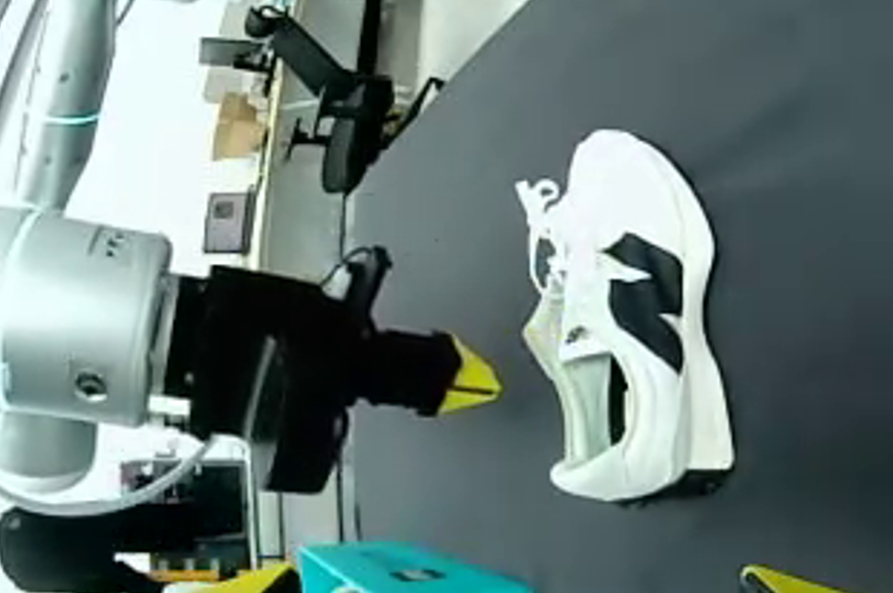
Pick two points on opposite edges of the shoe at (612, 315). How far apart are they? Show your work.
Actual size ≈ 12.5 cm
Endpoints: (529, 324), (704, 307)
Apparent size = √((704 − 529)² + (324 − 307)²) = 176 px
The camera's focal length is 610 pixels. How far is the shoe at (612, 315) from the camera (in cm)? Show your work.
Depth = focal length × actual size / apparent size = 610 × 12.5 / 176 = 43.3 cm
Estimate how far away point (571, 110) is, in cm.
58.4
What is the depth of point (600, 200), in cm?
43.2
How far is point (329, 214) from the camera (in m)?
3.488
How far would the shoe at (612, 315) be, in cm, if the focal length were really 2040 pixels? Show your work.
Depth = focal length × actual size / apparent size = 2040 × 12.5 / 176 = 144.9 cm
